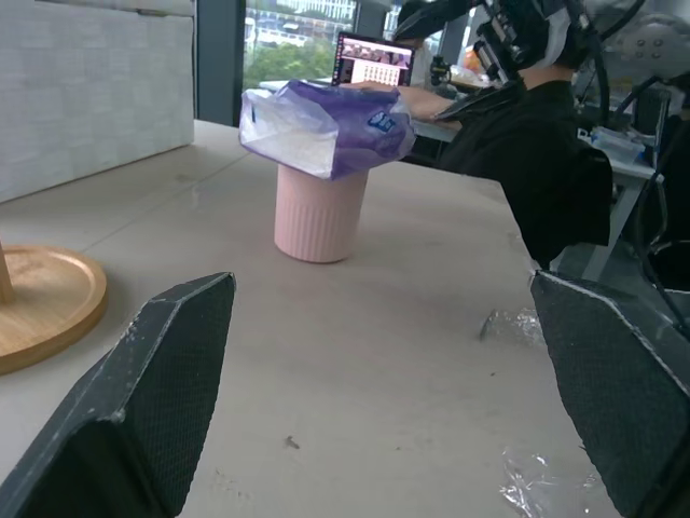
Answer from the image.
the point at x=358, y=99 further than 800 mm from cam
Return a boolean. false
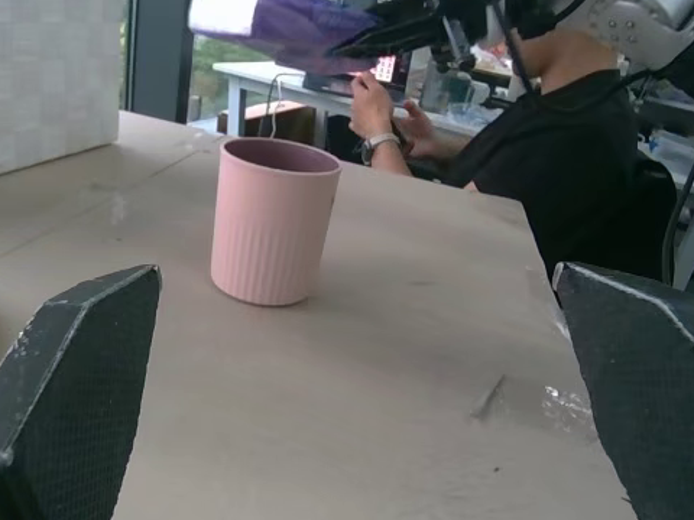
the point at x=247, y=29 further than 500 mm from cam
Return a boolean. false
